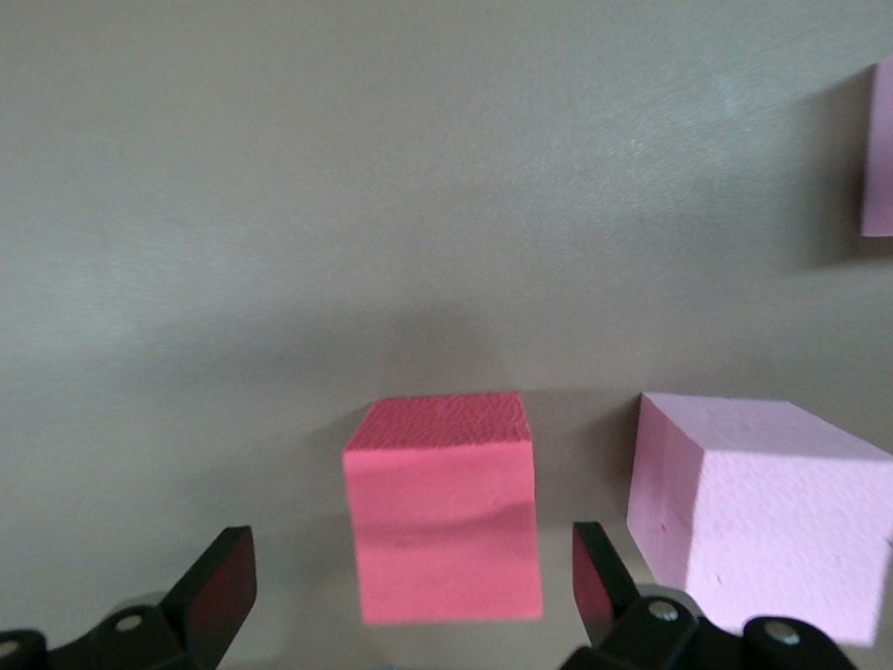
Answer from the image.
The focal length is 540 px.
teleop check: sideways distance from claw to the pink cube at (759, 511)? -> 10.5 cm right.
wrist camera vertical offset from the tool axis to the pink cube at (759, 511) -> 0.7 cm up.
